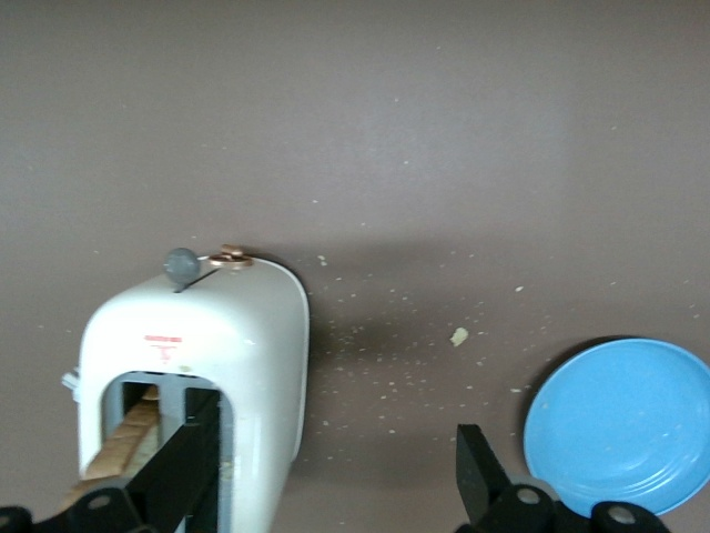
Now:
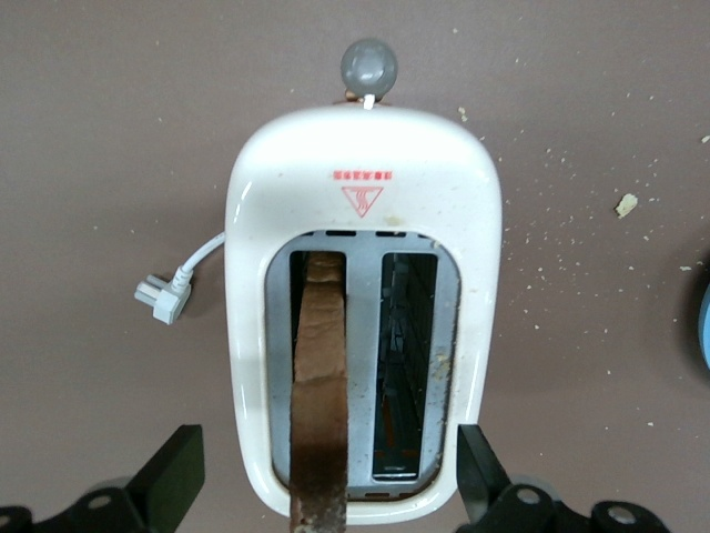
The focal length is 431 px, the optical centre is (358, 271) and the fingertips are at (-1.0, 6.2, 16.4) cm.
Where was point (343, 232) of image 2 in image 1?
[155, 373]
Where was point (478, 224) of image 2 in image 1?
[244, 374]
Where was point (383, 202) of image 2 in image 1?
[177, 356]
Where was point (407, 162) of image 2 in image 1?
[192, 332]
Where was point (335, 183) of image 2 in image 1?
[146, 342]
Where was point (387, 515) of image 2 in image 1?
out of view
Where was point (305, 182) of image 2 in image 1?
[127, 341]
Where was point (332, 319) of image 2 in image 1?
[133, 434]
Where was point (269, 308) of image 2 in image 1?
[105, 418]
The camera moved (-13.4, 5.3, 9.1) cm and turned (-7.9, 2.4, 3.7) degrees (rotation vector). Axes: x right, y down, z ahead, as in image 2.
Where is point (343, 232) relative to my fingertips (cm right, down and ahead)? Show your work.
Same point in image 1: (155, 373)
Lens distortion: small
With the camera's turn undone = (155, 373) rotated by (7.9, -2.4, -3.7) degrees = (143, 327)
Disparity in x = 143 - 343 = -200 px
Pixels from centre = 143 - 358 = -215 px
Depth = (focal length · move right - pixels from centre · move ahead) / disparity = (431 · (-13.4) - (-215) · 9.1) / (-200) = (-5775.4 - (-1956.5)) / (-200) = -3818.9 / (-200) = 19.1 cm
Right of the camera = (x - centre x) · depth / focal length = (343 - 358) · 19.1 / 431 = -0.7 cm
Down from the camera = (y - centre y) · depth / focal length = (232 - 271) · 19.1 / 431 = -1.7 cm
Offset = (right, down, depth) - fingertips = (-0.7, -1.7, 19.1) - (-1.0, 6.2, 16.4) = (0.3, -7.9, 2.7) cm
Is that point where the fingertips would close? no
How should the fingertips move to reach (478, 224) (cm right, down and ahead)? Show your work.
Same point in image 1: (244, 374)
Lens distortion: small
With the camera's turn undone = (244, 374) rotated by (7.9, -2.4, -3.7) degrees = (232, 321)
Disparity in x = 232 - 478 = -246 px
Pixels from centre = 232 - 358 = -126 px
Depth = (focal length · move right - pixels from centre · move ahead) / disparity = (431 · (-13.4) - (-126) · 9.1) / (-246) = (-5775.4 - (-1146.6)) / (-246) = -4628.8 / (-246) = 18.8 cm
Right of the camera = (x - centre x) · depth / focal length = (478 - 358) · 18.8 / 431 = 5.2 cm
Down from the camera = (y - centre y) · depth / focal length = (224 - 271) · 18.8 / 431 = -2.1 cm
Offset = (right, down, depth) - fingertips = (5.2, -2.1, 18.8) - (-1.0, 6.2, 16.4) = (6.2, -8.3, 2.4) cm
Is that point where the fingertips would close? no
